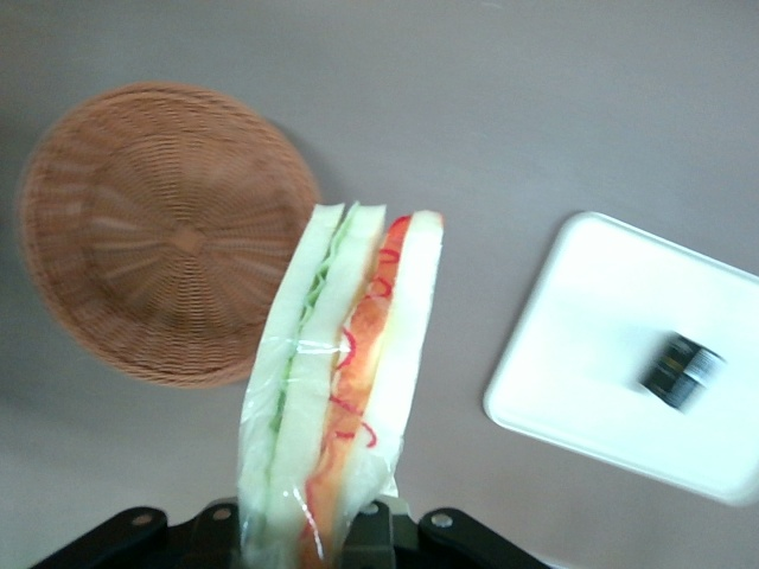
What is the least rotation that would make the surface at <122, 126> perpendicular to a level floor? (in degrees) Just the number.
27
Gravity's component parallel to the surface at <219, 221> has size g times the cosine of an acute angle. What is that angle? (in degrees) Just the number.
89
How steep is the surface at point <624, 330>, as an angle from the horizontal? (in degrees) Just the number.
0
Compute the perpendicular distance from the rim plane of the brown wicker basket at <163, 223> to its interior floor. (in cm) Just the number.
4
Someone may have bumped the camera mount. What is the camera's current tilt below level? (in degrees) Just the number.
77
